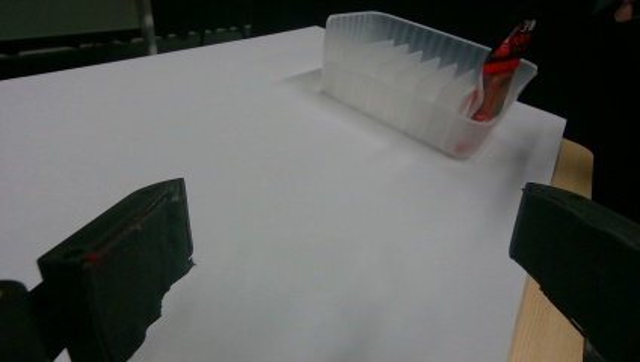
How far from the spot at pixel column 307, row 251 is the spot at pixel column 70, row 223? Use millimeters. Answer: 159 millimeters
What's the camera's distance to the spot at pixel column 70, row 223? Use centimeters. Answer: 21.5 centimeters
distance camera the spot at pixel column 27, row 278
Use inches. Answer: 7.2 inches
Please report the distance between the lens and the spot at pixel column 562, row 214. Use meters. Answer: 0.073 meters
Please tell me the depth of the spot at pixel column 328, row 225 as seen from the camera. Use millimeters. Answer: 254 millimeters
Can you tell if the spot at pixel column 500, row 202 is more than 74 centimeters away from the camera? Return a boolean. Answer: False
